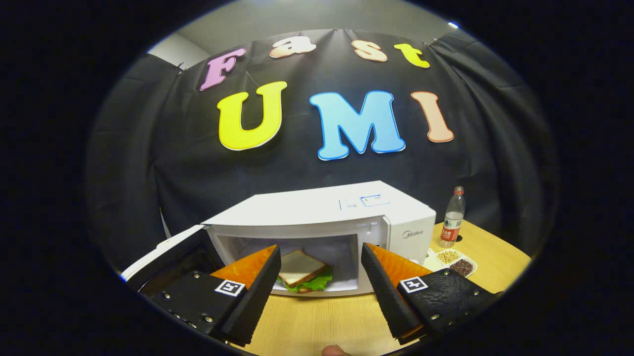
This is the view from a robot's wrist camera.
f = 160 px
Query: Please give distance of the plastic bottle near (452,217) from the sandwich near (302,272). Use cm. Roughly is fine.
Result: 43
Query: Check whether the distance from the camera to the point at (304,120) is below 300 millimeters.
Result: no
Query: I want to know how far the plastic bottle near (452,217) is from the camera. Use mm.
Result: 324
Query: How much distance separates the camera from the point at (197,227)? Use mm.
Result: 219
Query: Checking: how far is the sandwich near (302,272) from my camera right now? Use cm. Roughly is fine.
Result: 28
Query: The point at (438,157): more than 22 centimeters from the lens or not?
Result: yes
